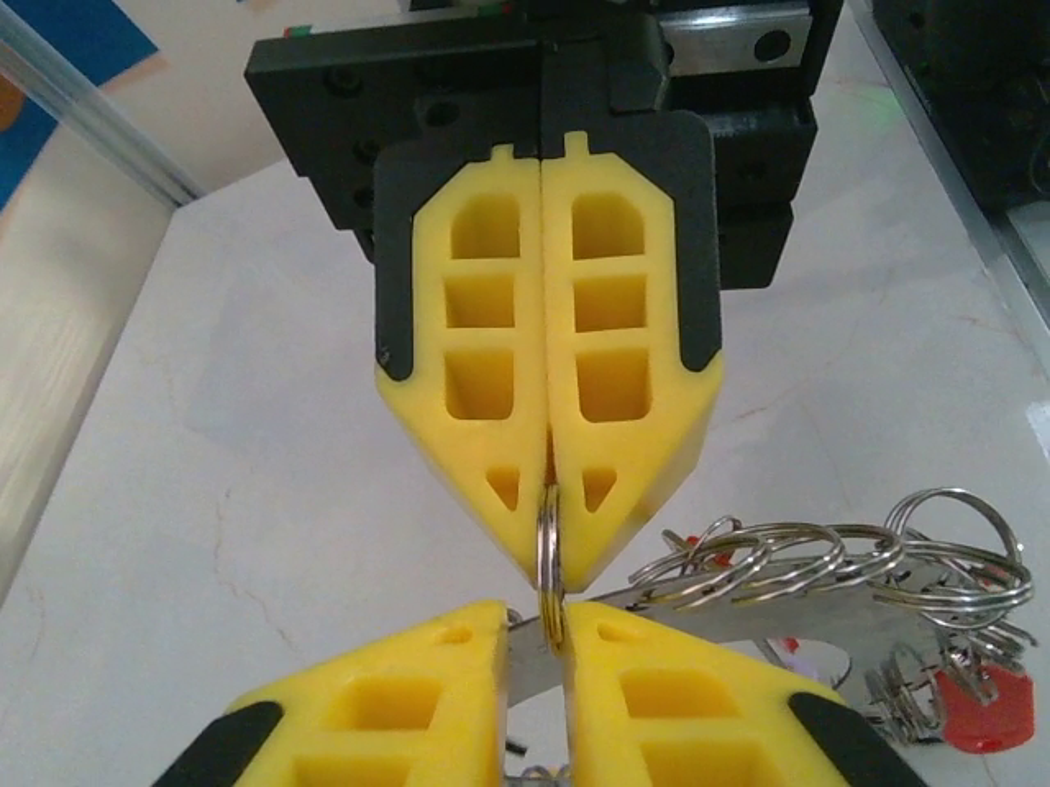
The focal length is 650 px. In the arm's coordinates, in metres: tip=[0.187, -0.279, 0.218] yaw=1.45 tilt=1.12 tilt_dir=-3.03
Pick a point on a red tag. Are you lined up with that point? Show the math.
Red tag: at (978, 728)
Going straight down, the gripper lands at: (776, 758)
Error right in the picture ~ 0.063 m
Error up in the picture ~ -0.001 m
Picture right, in the arm's axes = (cos(yaw), sin(yaw)) = (cos(1.45), sin(1.45)) = (0.121, 0.993)
Picture up, in the arm's axes = (-sin(yaw), cos(yaw)) = (-0.993, 0.121)
Move = error right * picture right + error up * picture up = 0.063 * (0.121, 0.993) + (-0.001) * (-0.993, 0.121) = (0.009, 0.062) m
Target = tip + move = (0.187, -0.279) + (0.009, 0.062) = (0.196, -0.217) m
Length of the move = sqrt(0.009**2 + 0.062**2) = 0.063 m
Lined up (within 0.02 m)? 0.063 >= 0.02, so no
